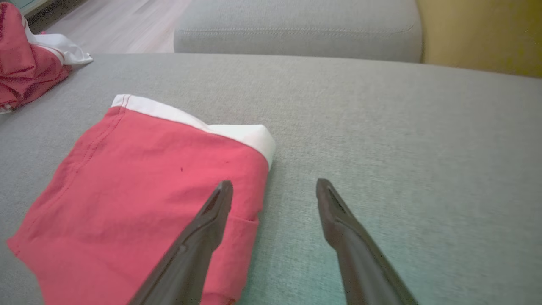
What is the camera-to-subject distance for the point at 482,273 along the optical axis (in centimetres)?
13.1

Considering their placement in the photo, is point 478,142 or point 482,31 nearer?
point 478,142

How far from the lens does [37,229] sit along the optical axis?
131 millimetres

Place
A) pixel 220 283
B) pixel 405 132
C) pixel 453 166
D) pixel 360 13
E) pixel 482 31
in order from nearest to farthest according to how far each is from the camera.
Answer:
pixel 220 283 → pixel 453 166 → pixel 405 132 → pixel 482 31 → pixel 360 13

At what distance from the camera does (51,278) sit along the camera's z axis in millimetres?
115

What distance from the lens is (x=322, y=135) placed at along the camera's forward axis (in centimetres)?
19.9

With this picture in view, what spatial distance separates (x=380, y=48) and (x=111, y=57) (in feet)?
1.641

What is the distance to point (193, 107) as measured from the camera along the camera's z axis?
241 mm

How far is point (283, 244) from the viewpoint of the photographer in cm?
15.3

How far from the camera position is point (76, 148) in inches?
6.44

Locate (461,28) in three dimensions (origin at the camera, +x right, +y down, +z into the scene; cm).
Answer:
(31.1, -23.1, 32.3)

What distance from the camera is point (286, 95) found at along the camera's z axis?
0.786 feet

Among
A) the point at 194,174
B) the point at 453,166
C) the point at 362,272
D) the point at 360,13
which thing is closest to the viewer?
the point at 362,272

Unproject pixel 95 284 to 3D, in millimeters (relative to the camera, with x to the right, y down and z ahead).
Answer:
(-100, 65, 114)

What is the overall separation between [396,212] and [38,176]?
1.171ft

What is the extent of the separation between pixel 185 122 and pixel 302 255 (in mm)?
134

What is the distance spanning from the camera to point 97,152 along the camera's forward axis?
0.529 ft

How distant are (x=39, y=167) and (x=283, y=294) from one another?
29.8 centimetres

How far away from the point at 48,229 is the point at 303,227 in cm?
17.5

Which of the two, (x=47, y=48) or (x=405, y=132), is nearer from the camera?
(x=405, y=132)

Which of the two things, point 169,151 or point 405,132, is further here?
point 405,132

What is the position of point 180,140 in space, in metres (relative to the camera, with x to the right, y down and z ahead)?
(-0.069, -0.022, 0.157)
